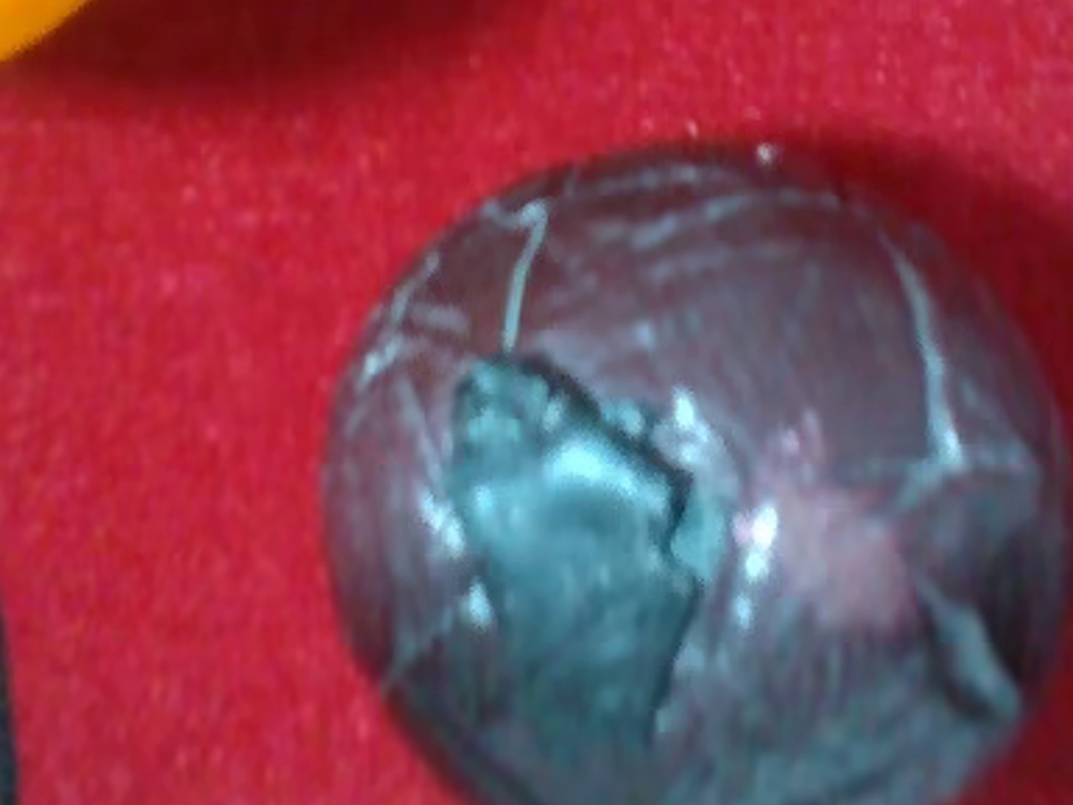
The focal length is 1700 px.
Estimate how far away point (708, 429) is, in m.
0.115
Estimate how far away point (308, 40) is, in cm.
15.8
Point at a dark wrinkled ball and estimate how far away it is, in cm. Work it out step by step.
Position in the image: (699, 462)
Opposite edges: (436, 239), (960, 790)
Apparent size = √((960 - 436)² + (790 - 239)²) = 760 px
True size ≈ 5.6 cm
Depth = focal length × true size / apparent size = 1700 × 5.6 / 760 = 12.5 cm
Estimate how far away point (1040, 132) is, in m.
0.160
